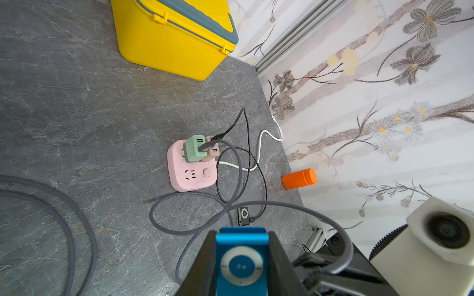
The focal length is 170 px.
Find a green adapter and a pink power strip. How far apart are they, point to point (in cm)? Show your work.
Green adapter: pixel (193, 155), depth ≈ 30.8 cm
Pink power strip: pixel (191, 176), depth ≈ 33.3 cm
Offset across the image ≈ 4.1 cm
Depth offset = 33.3 - 30.8 = 2.5 cm
Straight-line distance = √(offset across the image² + depth offset²) = √(4.1² + 2.5²) = 4.8 cm
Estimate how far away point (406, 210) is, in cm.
55.1
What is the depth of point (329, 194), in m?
0.700
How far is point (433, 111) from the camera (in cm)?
48.3
